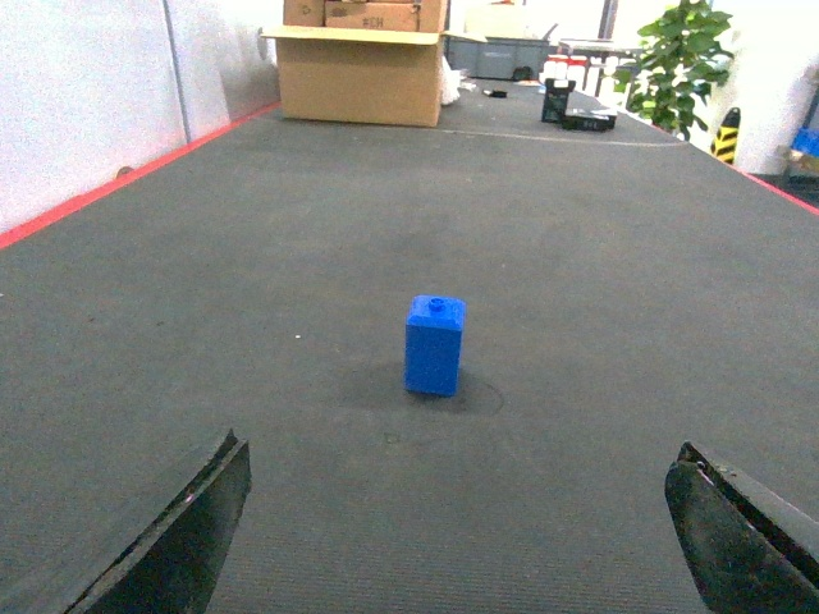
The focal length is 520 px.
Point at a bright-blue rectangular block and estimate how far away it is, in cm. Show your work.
Pixel: (437, 319)
Edges: (427, 392), (438, 297)
Apparent size = √((438 - 427)² + (392 - 297)²) = 96 px
Real size ≈ 8.1 cm
Depth = focal length · real size / apparent size = 520 · 8.1 / 96 = 43.9 cm
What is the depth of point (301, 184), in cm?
96.4
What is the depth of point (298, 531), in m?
0.32
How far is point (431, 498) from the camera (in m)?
0.35
